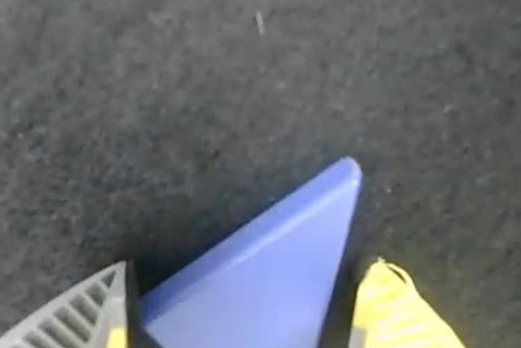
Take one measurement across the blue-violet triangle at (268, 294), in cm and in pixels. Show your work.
Real size ≈ 2.8 cm
Opposite edges: (180, 270), (326, 311)
Apparent size = √((326 - 180)² + (311 - 270)²) = 152 px
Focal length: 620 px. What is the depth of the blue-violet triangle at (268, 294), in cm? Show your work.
Distance from the camera = focal length × real size / apparent size = 620 × 2.8 / 152 = 11.4 cm
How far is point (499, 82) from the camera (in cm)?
10.4
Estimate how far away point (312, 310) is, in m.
0.111
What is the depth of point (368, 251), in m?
0.118
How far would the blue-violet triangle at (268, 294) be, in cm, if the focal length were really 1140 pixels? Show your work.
Distance from the camera = focal length × real size / apparent size = 1140 × 2.8 / 152 = 21.0 cm
